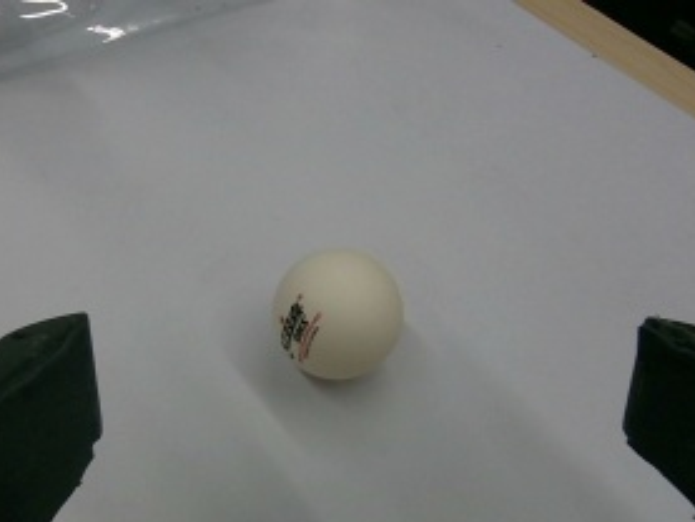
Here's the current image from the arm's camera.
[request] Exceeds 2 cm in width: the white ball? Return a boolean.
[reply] true
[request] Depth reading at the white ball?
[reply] 15.0 cm
